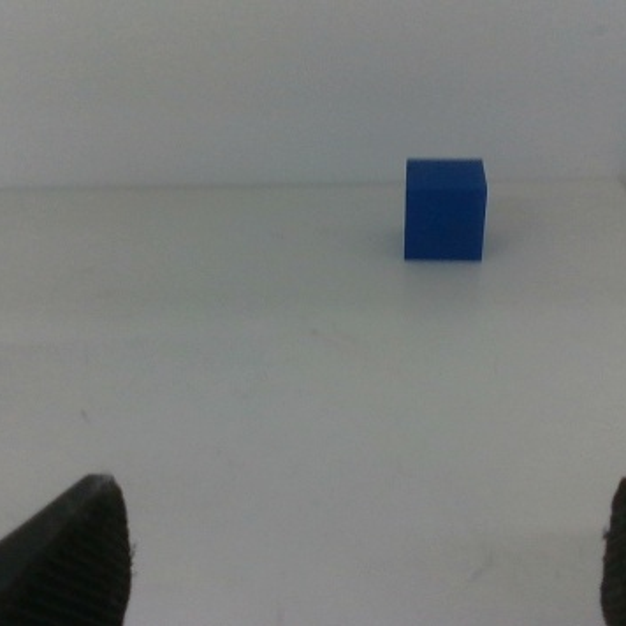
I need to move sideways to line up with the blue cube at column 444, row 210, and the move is 2.6in to the right.
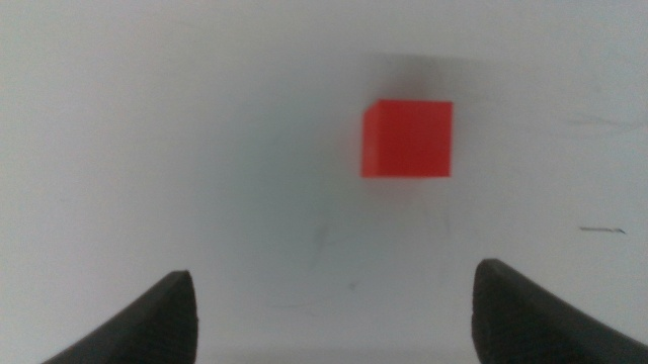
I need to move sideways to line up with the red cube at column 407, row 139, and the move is 1.8in to the right.
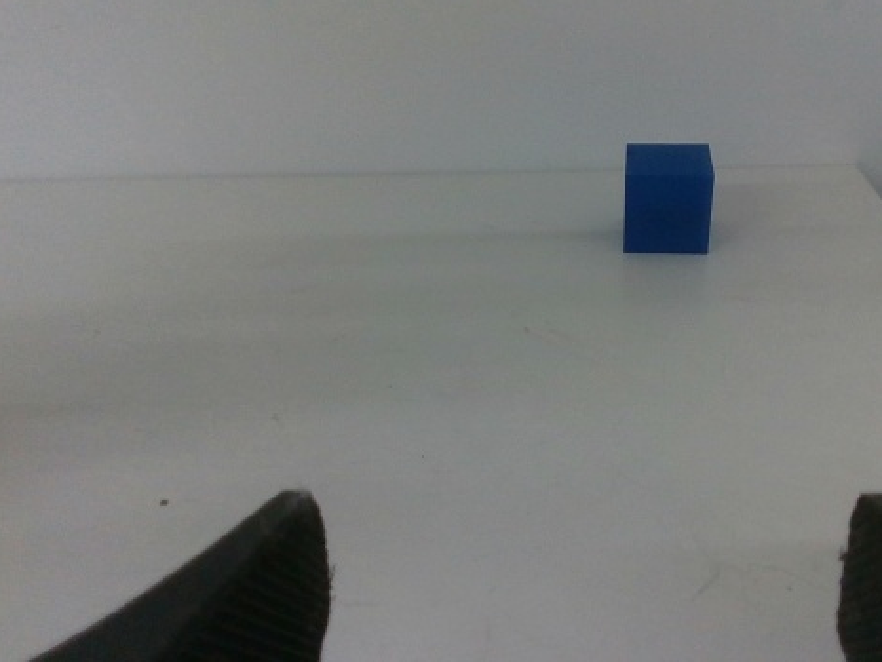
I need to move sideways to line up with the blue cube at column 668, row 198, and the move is 2.6in to the right.
